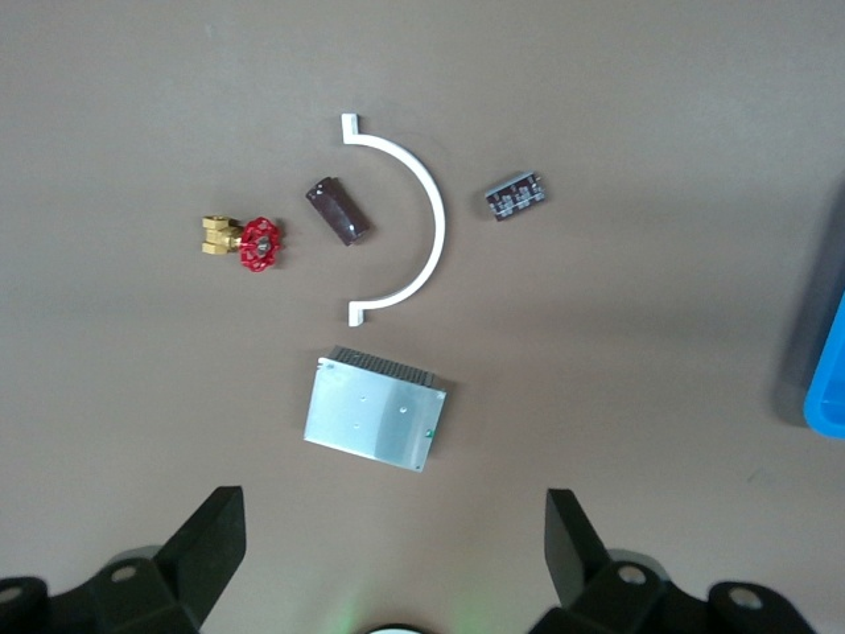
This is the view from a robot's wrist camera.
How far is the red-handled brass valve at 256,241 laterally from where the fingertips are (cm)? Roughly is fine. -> Left by 15 cm.
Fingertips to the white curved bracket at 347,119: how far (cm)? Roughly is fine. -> 37 cm.
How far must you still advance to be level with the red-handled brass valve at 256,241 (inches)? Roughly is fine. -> 13 in.
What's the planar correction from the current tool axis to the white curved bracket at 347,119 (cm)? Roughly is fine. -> Left by 6 cm; up by 21 cm.
